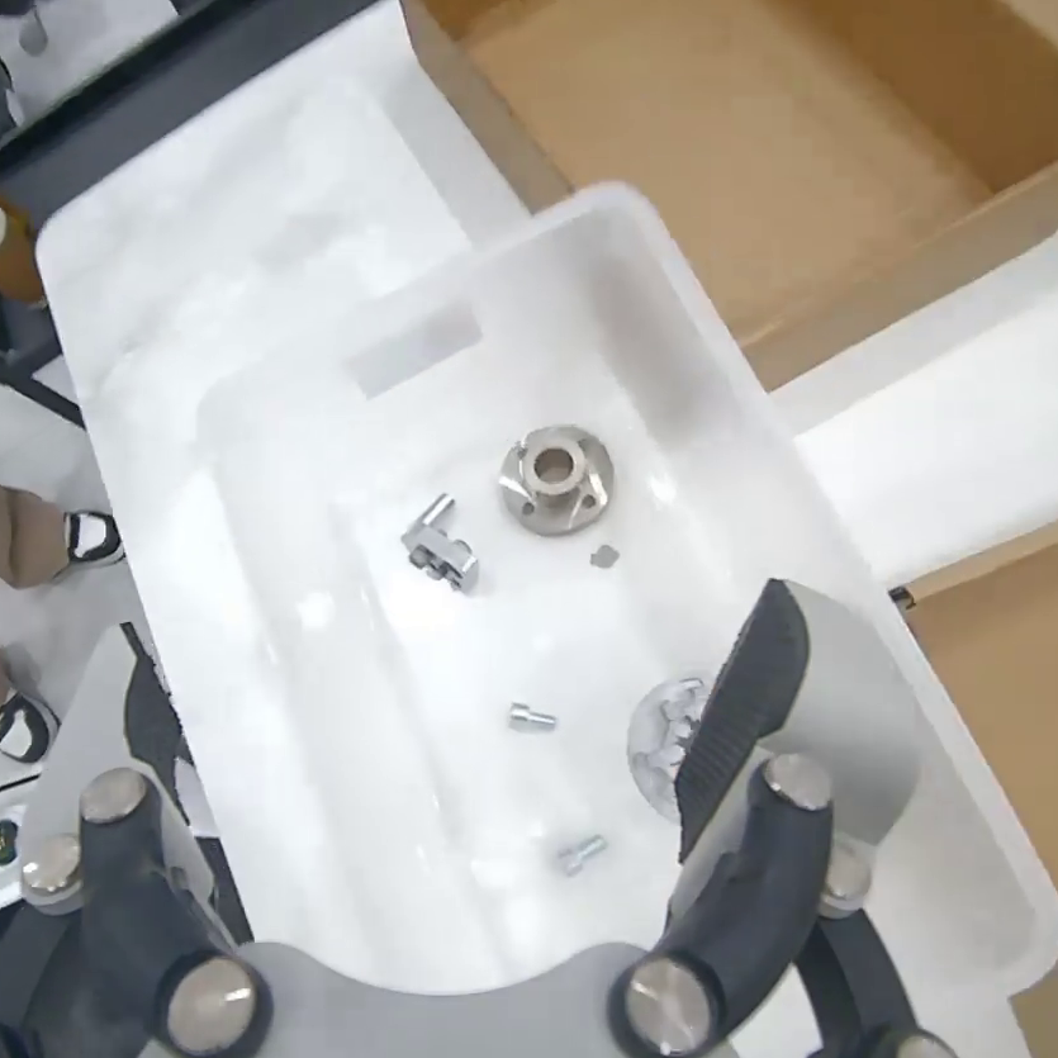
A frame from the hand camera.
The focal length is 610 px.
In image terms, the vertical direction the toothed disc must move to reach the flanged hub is up.
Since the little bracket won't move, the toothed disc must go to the left in the image to meet it.
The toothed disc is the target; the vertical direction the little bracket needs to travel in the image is down.
